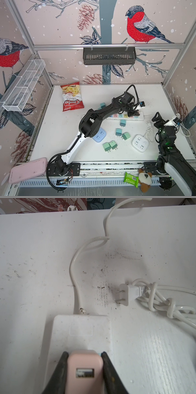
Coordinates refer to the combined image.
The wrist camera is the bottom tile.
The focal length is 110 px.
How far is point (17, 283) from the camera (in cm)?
20.8
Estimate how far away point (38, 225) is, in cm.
27.7
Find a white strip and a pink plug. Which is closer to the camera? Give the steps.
White strip: at (81, 331), depth: about 13.9 cm
Pink plug: at (84, 371), depth: about 7.6 cm
Comparison: 7.6 < 13.9
Closer: pink plug
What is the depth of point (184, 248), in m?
0.230
